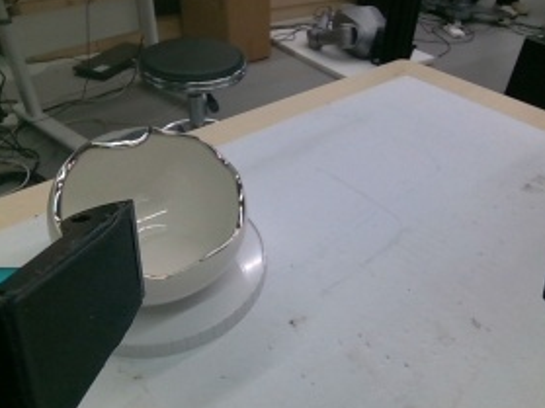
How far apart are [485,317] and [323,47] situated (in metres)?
2.55

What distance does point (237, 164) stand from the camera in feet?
1.62

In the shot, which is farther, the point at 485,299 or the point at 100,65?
the point at 100,65

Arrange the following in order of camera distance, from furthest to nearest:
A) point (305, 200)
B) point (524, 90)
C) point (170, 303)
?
point (524, 90) > point (305, 200) > point (170, 303)

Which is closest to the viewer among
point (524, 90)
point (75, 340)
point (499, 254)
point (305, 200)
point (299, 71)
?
point (75, 340)

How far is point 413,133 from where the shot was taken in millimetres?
562

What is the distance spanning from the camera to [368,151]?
1.717ft

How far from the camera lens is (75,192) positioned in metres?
0.29

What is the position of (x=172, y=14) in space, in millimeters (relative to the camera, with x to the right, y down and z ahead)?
(-581, -1113, 2502)

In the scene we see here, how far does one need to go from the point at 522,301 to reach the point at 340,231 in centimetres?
16.8

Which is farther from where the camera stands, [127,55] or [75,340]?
[127,55]

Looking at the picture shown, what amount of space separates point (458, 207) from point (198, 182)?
0.903 ft

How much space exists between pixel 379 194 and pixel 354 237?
0.256 ft

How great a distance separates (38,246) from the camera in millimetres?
386

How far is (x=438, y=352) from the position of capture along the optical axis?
0.31m

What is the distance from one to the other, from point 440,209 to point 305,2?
310.2 centimetres

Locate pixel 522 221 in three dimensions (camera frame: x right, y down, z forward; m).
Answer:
(0.261, 0.018, 0.425)

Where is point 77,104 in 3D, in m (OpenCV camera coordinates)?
(-0.895, -0.460, 1.999)

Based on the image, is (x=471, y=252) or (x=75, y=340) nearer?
(x=75, y=340)

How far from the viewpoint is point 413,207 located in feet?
1.44

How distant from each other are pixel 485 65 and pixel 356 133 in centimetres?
263.6

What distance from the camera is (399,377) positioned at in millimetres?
293

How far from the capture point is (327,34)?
8.326ft
